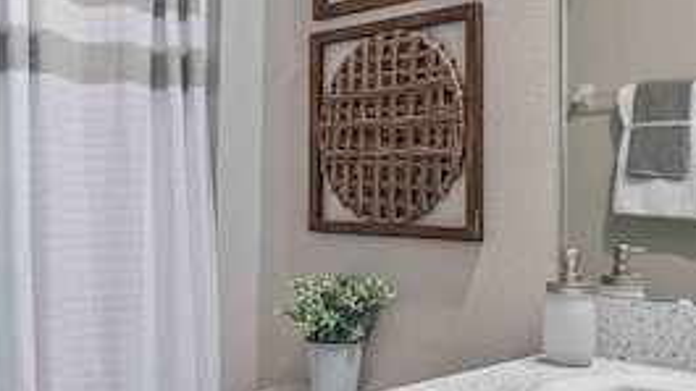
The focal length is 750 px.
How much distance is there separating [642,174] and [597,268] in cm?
18

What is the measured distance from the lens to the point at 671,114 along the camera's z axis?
1.29 m

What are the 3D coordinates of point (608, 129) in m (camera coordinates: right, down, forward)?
(0.44, -0.11, 1.35)

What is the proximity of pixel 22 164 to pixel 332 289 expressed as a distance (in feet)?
2.16

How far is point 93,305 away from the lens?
150cm

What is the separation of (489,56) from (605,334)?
1.82 ft

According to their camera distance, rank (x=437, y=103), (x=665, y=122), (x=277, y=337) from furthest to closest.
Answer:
(x=277, y=337) → (x=437, y=103) → (x=665, y=122)

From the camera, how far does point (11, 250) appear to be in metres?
1.36

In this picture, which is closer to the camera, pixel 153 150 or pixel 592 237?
pixel 592 237

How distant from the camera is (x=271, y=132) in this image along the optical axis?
1.89m

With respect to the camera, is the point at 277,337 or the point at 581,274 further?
the point at 277,337

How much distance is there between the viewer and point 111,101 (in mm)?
1545

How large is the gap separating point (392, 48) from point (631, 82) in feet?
1.62

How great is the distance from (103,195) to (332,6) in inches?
26.2

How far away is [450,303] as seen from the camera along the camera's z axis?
1.52 meters

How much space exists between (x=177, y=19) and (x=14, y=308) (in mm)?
717

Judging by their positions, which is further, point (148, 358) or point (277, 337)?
point (277, 337)

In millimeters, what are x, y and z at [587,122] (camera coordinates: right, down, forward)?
(414, -126, 1369)

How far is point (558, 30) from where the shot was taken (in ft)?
4.57

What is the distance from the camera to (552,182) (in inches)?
54.5

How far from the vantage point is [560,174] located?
1376 mm

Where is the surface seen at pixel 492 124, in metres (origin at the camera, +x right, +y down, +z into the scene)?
(0.27, -0.13, 1.47)

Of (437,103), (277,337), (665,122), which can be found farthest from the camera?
(277,337)
